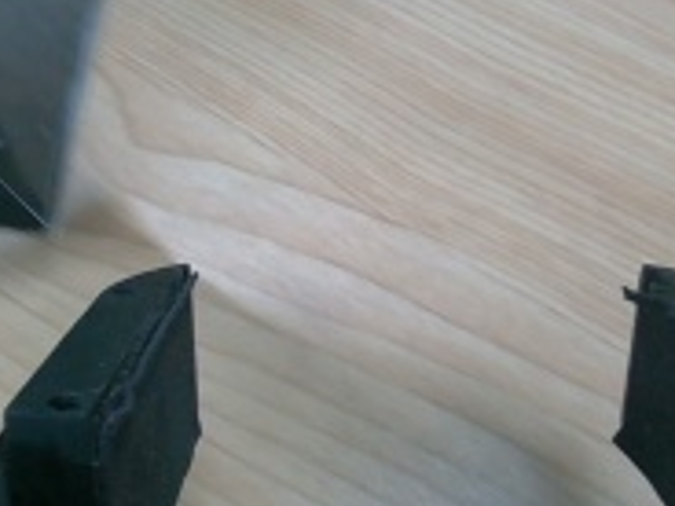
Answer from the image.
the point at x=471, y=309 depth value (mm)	142
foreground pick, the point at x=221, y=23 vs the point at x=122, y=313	point at x=122, y=313
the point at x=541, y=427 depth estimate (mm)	130
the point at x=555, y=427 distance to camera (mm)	130
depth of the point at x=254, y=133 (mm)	167
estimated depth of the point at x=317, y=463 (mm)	128
